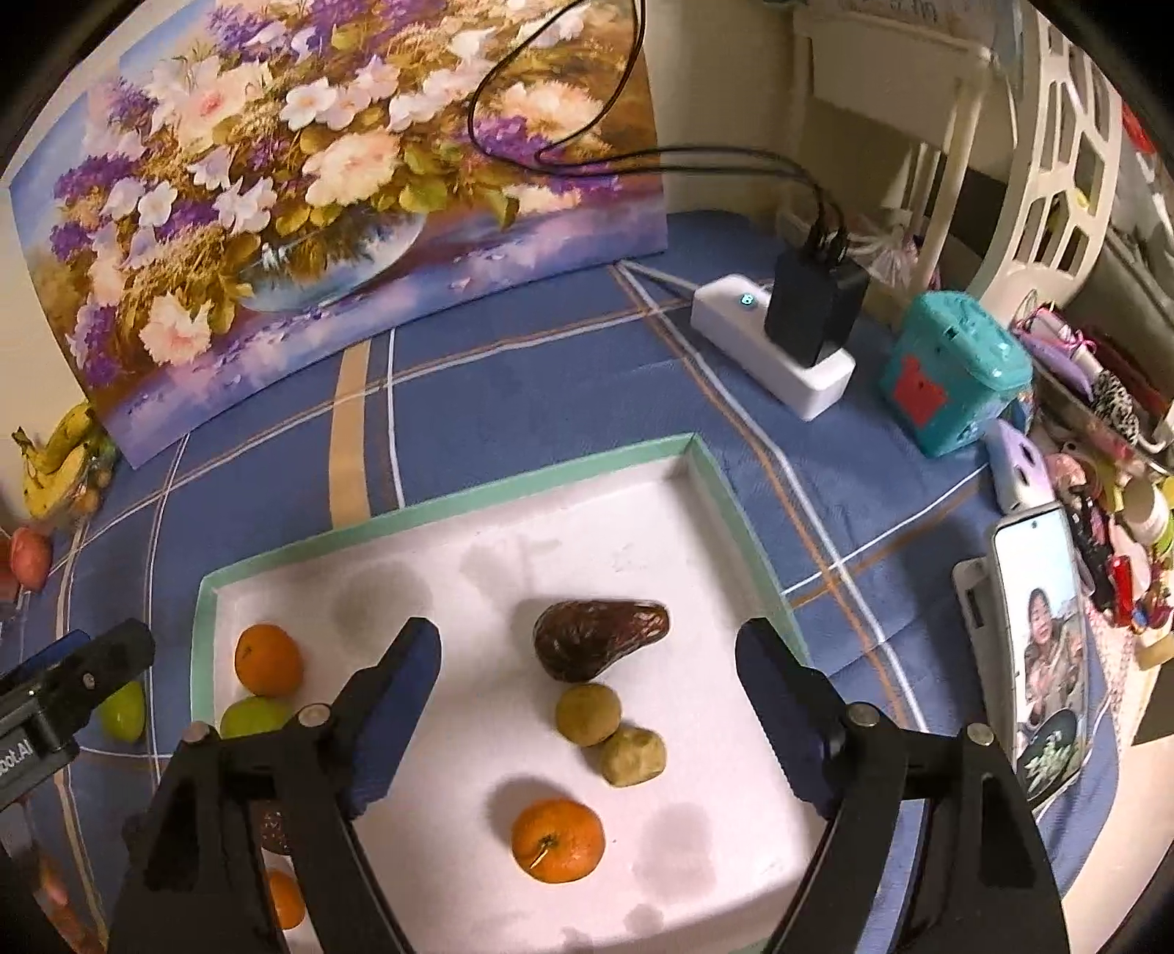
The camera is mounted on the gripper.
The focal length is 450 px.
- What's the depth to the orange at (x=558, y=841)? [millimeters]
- The orange at (x=558, y=841) sits about 124 mm away.
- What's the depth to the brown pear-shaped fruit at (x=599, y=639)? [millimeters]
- The brown pear-shaped fruit at (x=599, y=639) sits about 164 mm away.
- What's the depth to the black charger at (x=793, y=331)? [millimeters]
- The black charger at (x=793, y=331) sits about 221 mm away.
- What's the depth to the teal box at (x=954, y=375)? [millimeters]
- The teal box at (x=954, y=375) sits about 182 mm away.
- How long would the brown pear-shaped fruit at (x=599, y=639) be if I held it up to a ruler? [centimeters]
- About 5.0 cm.
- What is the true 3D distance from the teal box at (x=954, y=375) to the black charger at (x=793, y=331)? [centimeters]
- About 10.2 cm apart.
